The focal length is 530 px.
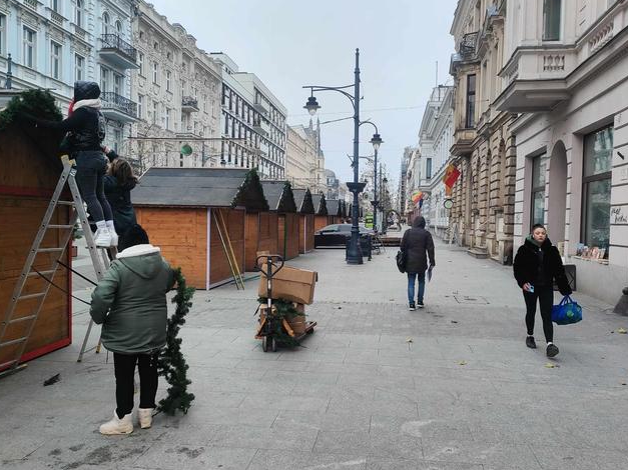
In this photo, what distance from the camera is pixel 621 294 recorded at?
10.1 metres

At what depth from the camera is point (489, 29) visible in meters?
22.8

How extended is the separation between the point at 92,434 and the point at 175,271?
142 centimetres

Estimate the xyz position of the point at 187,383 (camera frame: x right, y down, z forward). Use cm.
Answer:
(-110, 130, 465)

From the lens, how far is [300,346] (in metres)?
7.09

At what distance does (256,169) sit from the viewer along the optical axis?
14001 millimetres

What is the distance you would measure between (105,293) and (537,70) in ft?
40.9

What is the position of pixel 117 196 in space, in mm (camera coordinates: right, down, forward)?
(-2223, -437, 6031)

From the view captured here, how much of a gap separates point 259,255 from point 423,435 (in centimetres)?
389

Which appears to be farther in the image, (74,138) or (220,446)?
(74,138)

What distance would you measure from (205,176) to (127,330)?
974 centimetres

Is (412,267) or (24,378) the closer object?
(24,378)

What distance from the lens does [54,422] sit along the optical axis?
14.6 ft

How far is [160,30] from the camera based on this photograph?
152 feet

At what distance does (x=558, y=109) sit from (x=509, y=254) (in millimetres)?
6813

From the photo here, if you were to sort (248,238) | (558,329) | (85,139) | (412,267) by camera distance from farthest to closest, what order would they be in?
(248,238) > (412,267) > (558,329) > (85,139)

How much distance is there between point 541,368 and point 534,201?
12.4 metres

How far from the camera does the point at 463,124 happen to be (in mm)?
29843

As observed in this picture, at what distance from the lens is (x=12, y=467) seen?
3.66m

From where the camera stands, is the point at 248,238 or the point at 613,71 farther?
the point at 248,238

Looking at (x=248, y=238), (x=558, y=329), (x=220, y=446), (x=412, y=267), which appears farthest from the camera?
(x=248, y=238)

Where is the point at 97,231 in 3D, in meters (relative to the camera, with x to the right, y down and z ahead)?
(-2.14, -0.03, 5.28)

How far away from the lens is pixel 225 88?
64.7 metres
